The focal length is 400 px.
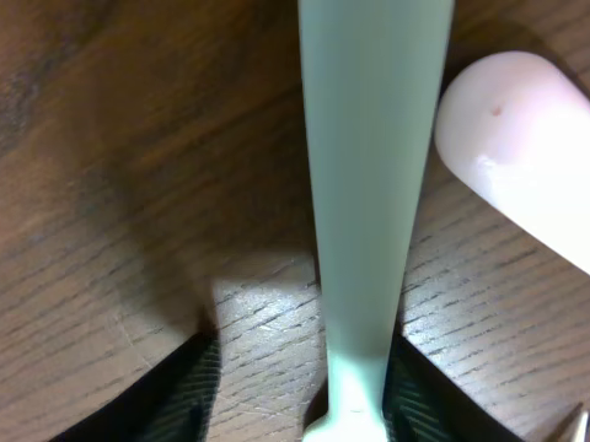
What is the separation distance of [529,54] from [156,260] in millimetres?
78

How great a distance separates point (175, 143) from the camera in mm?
73

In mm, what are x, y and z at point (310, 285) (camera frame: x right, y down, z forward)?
(3, 14, 86)

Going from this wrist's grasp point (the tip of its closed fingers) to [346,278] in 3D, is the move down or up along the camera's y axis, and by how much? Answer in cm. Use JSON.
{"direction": "up", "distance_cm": 2.3}

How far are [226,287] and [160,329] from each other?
21 mm

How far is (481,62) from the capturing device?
0.06 meters

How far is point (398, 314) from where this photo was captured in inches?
3.51

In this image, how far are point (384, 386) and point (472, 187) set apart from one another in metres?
0.05

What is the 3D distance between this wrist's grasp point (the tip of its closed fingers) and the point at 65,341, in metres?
0.06

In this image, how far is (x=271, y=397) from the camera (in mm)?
102

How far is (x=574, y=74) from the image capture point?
6.6 centimetres

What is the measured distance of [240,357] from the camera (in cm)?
9.6

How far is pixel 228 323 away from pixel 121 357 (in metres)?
0.03

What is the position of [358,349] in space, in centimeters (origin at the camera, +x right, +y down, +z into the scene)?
(1.4, 2.8, 8.6)

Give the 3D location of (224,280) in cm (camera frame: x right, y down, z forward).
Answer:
(-1.5, 1.3, 8.6)

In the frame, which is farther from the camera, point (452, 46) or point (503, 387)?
point (503, 387)

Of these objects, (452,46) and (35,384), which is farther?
(35,384)

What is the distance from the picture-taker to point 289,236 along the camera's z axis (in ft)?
0.27

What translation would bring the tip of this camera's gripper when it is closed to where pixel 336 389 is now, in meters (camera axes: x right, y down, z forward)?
(0.009, 0.005, -0.002)

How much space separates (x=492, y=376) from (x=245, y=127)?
3.29 inches

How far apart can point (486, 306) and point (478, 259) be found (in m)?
0.01

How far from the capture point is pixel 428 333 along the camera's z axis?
9.1 cm

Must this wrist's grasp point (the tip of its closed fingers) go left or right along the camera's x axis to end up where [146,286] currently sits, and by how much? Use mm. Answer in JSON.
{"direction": "left", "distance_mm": 33}

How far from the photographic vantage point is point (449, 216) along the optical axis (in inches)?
3.07
